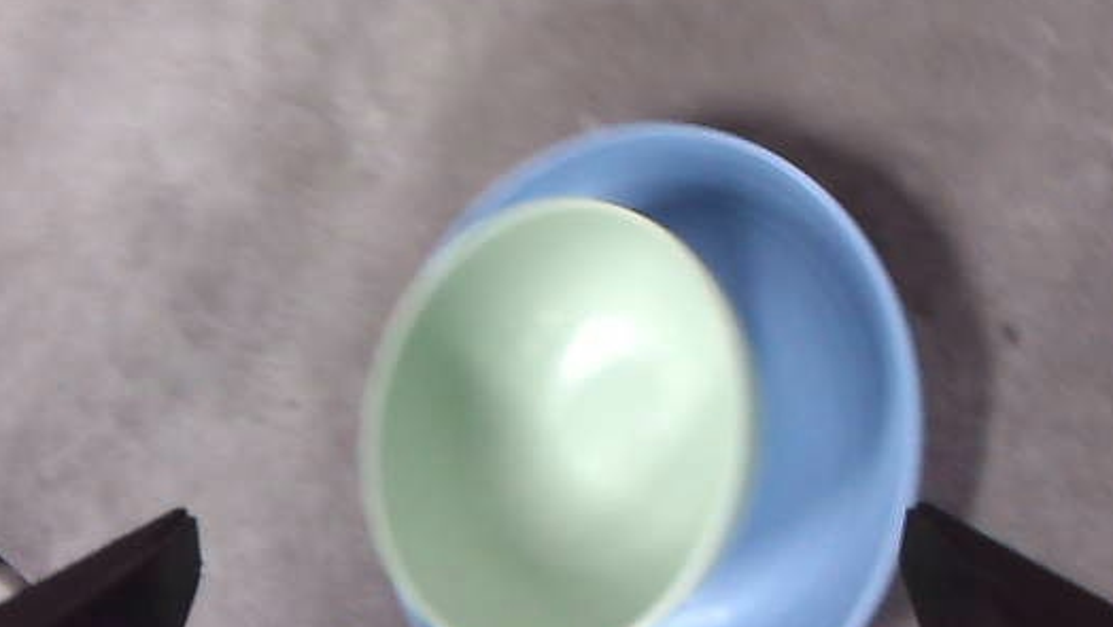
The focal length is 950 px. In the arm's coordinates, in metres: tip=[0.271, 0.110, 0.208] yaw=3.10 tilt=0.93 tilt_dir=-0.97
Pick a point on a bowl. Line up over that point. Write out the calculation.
Bowl: at (555, 441)
Going straight down, the gripper lands at: (974, 592)
Error right in the picture ~ -0.131 m
Error up in the picture ~ 0.053 m
Picture right, in the arm's axes = (cos(yaw), sin(yaw)) = (cos(3.10), sin(3.10)) = (-0.999, 0.042)
Picture up, in the arm's axes = (-sin(yaw), cos(yaw)) = (-0.042, -0.999)
Move = error right * picture right + error up * picture up = -0.131 * (-0.999, 0.042) + 0.053 * (-0.042, -0.999) = (0.129, -0.058) m
Target = tip + move = (0.271, 0.110) + (0.129, -0.058) = (0.400, 0.052) m
Distance to move = sqrt(0.129**2 + (-0.058)**2) = 0.141 m
Lined up before the move (within 0.02 m)? 0.141 >= 0.02, so no
